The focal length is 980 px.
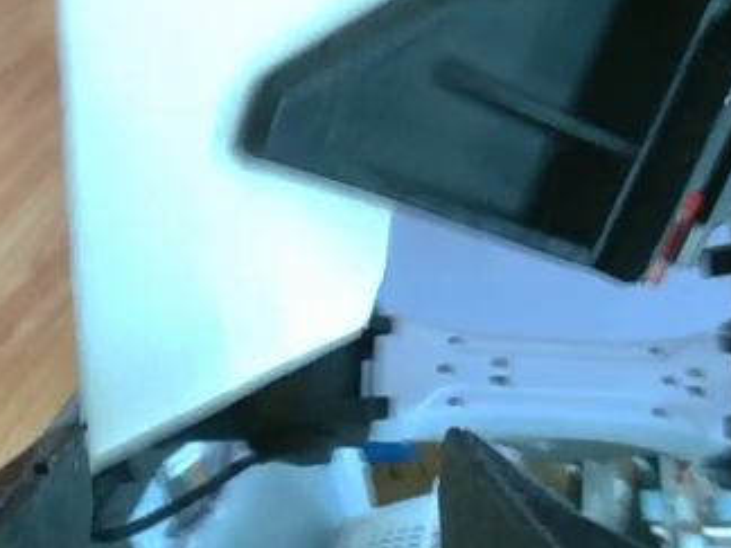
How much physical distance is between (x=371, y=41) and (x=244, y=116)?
2.4 centimetres

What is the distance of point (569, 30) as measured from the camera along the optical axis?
0.188m

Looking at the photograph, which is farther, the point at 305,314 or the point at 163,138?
the point at 305,314

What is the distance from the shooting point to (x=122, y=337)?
0.485ft

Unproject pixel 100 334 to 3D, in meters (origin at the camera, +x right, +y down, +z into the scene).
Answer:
(-0.040, 0.009, 0.144)

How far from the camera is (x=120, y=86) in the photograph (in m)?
0.133

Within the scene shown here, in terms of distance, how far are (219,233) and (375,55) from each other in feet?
0.123

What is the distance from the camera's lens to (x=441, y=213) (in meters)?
0.178

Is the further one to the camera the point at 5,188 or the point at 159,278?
the point at 5,188

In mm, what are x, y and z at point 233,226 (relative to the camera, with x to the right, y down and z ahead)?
(-22, -8, 158)

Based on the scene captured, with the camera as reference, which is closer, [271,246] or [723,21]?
[271,246]

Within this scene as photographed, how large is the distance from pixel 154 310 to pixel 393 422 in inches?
15.05

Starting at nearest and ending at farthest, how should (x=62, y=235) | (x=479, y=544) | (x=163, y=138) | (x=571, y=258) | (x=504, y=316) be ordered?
(x=479, y=544)
(x=163, y=138)
(x=571, y=258)
(x=62, y=235)
(x=504, y=316)

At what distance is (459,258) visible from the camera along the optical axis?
0.881 metres

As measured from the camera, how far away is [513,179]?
0.633 ft

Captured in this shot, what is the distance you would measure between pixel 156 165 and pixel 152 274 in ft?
0.056

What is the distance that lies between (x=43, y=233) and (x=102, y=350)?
37.6 cm

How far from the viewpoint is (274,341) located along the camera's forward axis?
175 mm

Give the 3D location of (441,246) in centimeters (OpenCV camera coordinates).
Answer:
(6.4, -2.3, 88.2)

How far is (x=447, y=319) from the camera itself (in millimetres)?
902

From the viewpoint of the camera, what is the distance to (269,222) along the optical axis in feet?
0.539

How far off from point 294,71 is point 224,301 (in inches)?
1.54

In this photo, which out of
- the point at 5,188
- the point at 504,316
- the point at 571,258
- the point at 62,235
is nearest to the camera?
the point at 571,258
